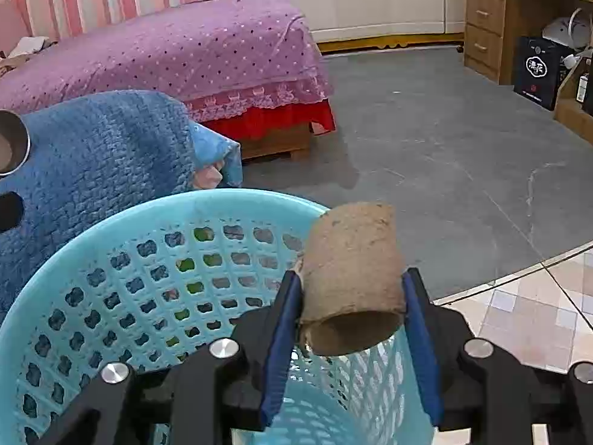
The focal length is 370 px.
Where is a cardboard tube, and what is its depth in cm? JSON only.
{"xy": [351, 287], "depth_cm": 10.8}
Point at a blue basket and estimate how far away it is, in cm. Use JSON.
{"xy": [65, 329], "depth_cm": 18.5}
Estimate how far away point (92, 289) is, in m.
0.211
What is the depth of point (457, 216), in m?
0.978
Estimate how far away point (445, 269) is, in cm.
82.6
